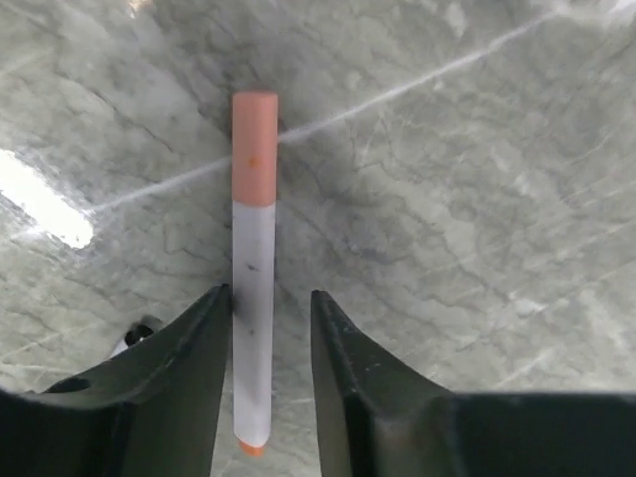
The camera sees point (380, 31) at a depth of 5 inches.
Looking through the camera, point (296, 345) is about 7 inches away.
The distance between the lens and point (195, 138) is 5 inches.
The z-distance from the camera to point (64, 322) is 6 inches.
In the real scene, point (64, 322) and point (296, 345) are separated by 3 inches, point to point.
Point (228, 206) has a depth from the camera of 6 inches.
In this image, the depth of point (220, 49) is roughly 5 inches.
